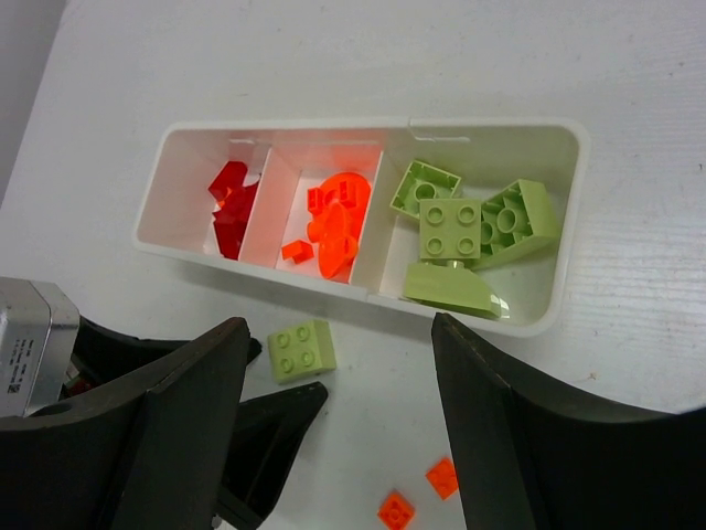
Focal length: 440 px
In this image, the tiny bright-orange plastic brick at (442, 475) sits on the gripper's right.
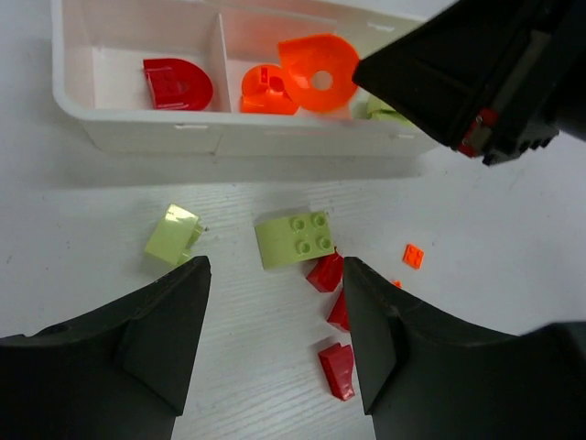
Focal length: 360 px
In this image, the small red lego at (336, 359) sits on the gripper's right.
